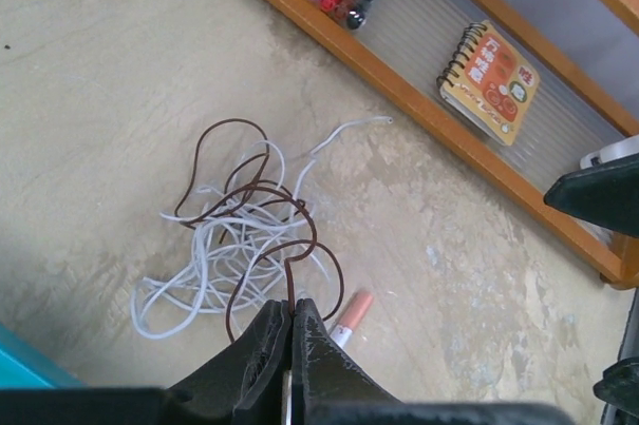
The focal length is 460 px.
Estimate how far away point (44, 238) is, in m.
0.265
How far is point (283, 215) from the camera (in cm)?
32.5
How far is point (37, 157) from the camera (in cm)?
27.5
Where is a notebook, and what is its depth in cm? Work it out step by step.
Position in the image: (493, 83)
Opposite edges: (454, 52), (528, 108)
Size in pixels = √((528 - 454)² + (108 - 52)²) = 93 px
Physical size ≈ 8.6 cm
Depth = focal length · physical size / size in pixels = 460 · 8.6 / 93 = 42.5 cm
